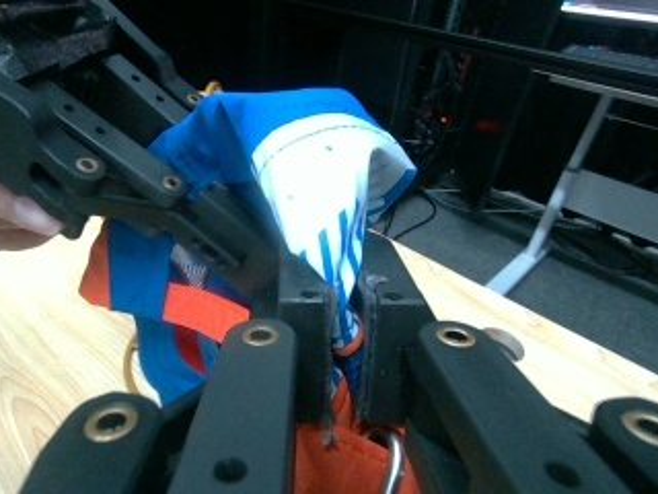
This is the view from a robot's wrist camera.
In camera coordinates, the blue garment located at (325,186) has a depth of 0.09 m.
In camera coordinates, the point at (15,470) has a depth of 0.31 m.
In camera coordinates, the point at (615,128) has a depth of 1.67 m.
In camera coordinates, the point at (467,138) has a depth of 2.07 m.
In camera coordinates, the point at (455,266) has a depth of 1.74 m.
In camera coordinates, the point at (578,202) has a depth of 1.67 m.
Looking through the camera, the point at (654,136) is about 1.62 m away.
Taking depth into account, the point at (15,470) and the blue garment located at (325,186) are 0.36 m apart.
